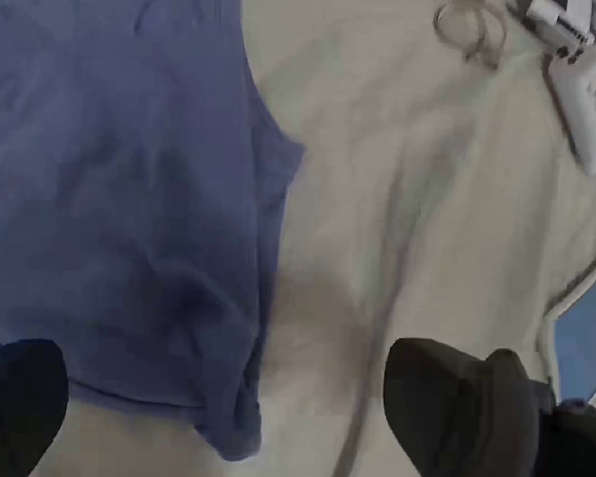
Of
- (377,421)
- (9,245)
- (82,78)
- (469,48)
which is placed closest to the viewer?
(377,421)

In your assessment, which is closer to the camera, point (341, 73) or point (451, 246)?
point (451, 246)

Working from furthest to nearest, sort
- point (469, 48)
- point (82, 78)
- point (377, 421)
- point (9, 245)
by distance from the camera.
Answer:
point (469, 48) > point (82, 78) > point (9, 245) > point (377, 421)

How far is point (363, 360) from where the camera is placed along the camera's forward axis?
12.5cm

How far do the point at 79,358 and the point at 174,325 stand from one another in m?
0.06

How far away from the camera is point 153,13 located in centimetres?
19.1

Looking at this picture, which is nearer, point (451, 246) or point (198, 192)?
point (451, 246)

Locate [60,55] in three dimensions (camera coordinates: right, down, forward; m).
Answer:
(-0.183, -0.145, 0.174)

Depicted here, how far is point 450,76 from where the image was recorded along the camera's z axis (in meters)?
0.18

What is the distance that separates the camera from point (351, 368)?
124mm

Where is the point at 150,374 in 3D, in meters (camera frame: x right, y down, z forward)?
(-0.072, 0.073, 0.145)

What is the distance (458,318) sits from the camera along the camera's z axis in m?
0.14

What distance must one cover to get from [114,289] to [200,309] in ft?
0.16

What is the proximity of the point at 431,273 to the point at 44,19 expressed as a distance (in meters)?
0.36

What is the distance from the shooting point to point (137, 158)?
0.17 metres

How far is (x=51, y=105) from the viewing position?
164 millimetres

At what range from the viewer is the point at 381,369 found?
125 mm

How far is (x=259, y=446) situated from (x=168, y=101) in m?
0.20

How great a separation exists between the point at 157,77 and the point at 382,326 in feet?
0.67

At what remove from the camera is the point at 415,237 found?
14.3 centimetres

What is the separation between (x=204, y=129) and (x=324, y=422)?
0.17 metres

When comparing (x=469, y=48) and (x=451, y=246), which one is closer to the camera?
(x=451, y=246)

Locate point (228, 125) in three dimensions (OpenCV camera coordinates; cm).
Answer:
(-3.7, -6.1, 16.3)
